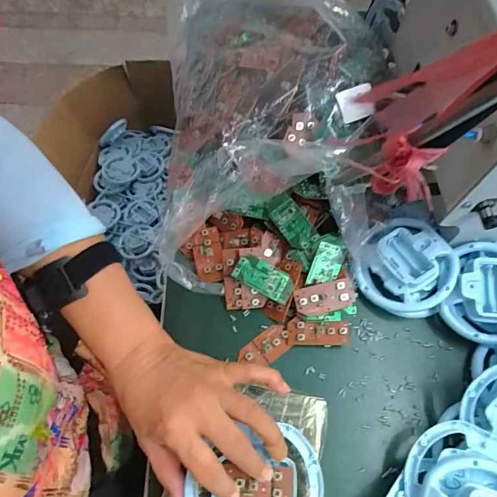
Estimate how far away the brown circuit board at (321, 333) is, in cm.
39.3
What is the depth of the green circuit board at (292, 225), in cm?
40.1
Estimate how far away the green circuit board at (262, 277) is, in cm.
39.0
